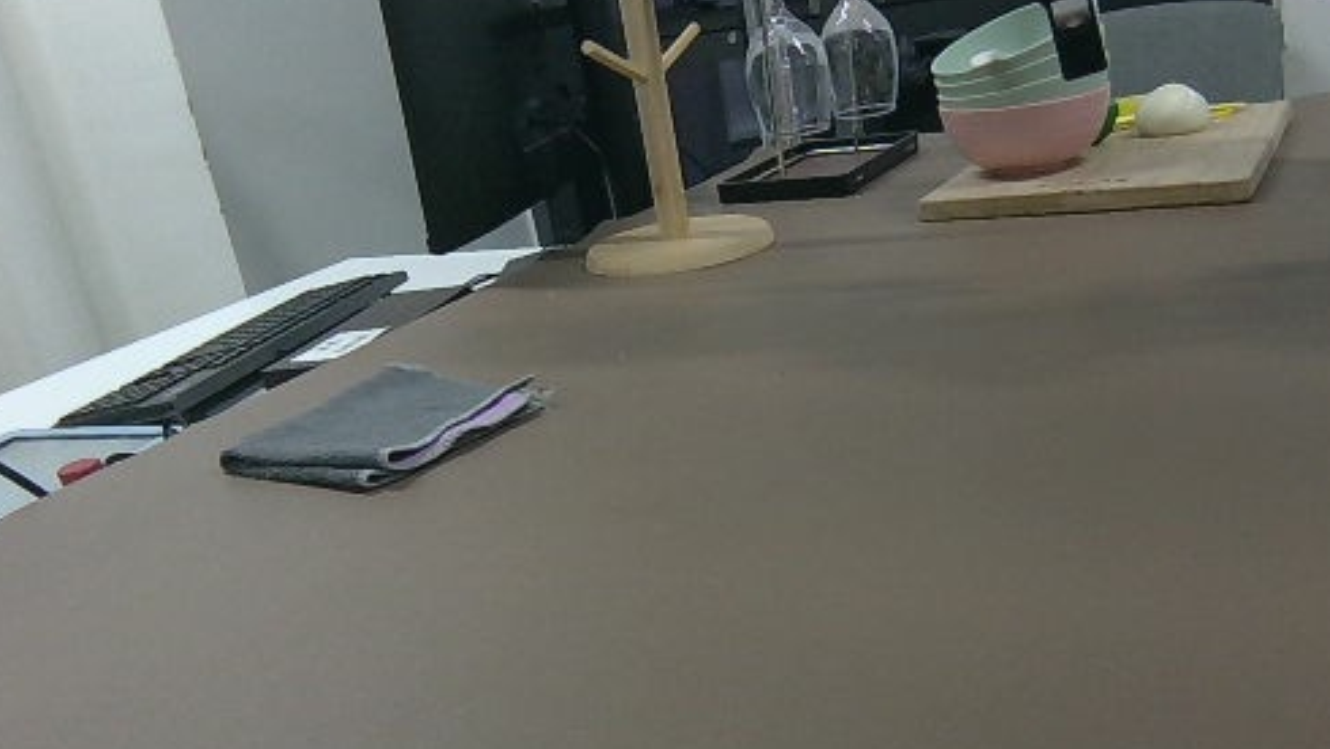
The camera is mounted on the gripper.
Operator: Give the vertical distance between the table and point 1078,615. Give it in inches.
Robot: 0.0 in
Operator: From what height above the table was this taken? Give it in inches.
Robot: 8.0 in
